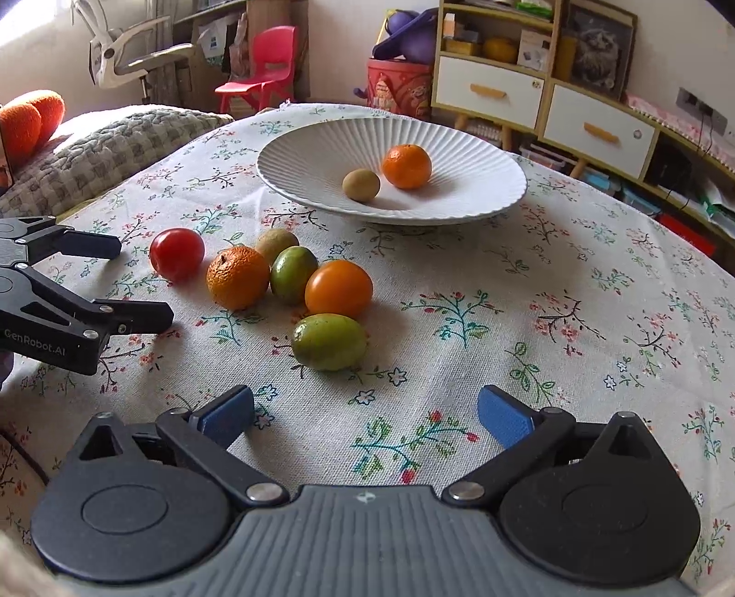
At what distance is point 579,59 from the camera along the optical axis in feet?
2.570

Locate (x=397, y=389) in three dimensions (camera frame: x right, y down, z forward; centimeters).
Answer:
(1.5, 3.5, 15.2)

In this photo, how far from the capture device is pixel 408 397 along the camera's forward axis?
0.487 feet

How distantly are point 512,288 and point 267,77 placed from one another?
4.910ft

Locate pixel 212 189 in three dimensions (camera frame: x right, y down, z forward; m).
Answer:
(-0.142, -0.115, 0.283)

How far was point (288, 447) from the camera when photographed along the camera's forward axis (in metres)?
0.131

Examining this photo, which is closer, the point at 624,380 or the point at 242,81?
the point at 624,380

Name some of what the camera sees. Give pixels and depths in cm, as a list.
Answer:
- orange tomato (338, 289): 16.6 cm
- green fruit (294, 274): 17.7 cm
- white ribbed plate (483, 155): 27.1 cm
- green-yellow fruit (330, 341): 14.8 cm
- mandarin (238, 276): 16.6 cm
- red tomato (177, 254): 18.5 cm

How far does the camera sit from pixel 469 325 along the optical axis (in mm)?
178

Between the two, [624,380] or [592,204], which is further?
[592,204]

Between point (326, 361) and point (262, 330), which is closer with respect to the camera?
point (326, 361)

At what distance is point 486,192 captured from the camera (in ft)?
0.776

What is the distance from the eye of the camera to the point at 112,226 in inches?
9.68

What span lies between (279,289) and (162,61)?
174.3 centimetres

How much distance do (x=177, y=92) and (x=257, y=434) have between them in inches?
87.54

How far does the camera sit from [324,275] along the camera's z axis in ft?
0.557

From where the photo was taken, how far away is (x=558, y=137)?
874 mm

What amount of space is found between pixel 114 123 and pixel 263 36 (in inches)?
48.20
